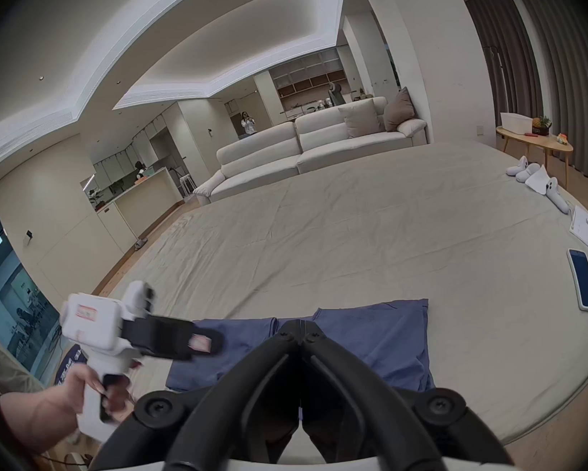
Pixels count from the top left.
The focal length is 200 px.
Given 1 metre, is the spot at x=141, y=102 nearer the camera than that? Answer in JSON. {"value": false}
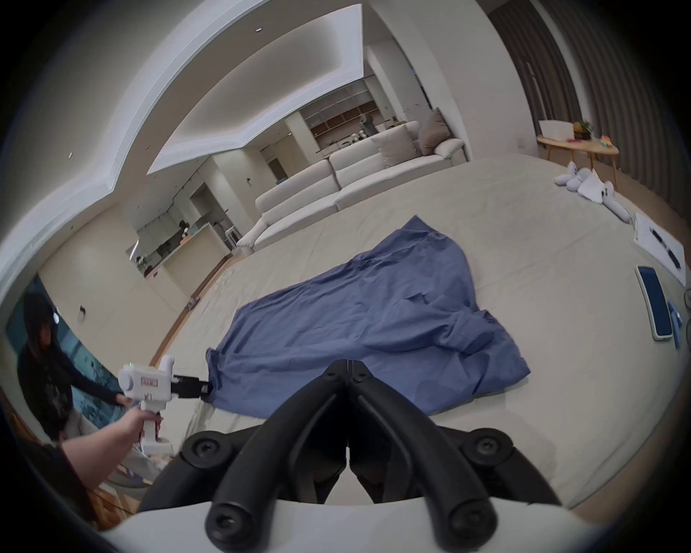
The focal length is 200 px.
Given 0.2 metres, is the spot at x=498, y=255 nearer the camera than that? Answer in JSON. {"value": false}
